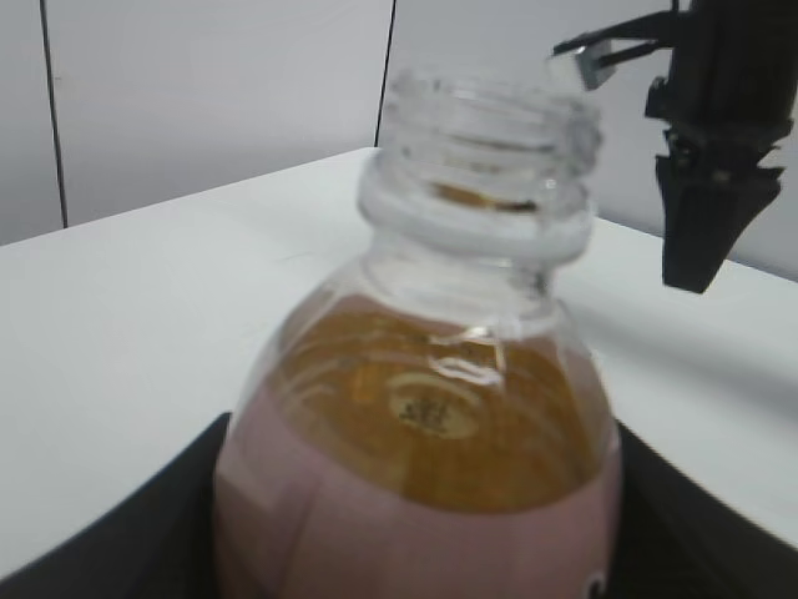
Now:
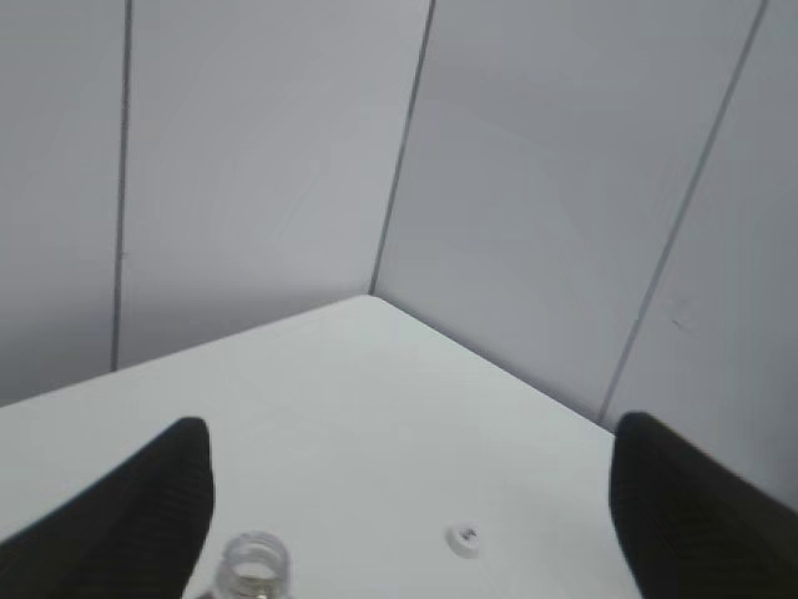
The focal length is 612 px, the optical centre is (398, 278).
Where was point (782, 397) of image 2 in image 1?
out of view
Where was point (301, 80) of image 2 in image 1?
out of view
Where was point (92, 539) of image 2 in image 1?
on the gripper
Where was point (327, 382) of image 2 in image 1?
[352, 225]
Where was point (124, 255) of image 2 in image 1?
[54, 75]
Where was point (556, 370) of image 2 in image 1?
[621, 189]
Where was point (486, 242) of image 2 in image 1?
[519, 43]
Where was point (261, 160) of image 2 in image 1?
out of view
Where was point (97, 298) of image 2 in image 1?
[29, 140]
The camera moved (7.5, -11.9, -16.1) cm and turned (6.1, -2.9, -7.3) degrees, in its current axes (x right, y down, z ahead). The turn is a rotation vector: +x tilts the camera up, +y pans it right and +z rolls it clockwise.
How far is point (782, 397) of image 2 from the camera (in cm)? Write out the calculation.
In image 1: out of view, so can't triangulate
Estimated depth: about 69.6 cm
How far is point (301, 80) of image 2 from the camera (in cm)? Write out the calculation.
In image 1: out of view, so can't triangulate
Estimated depth: about 76.8 cm
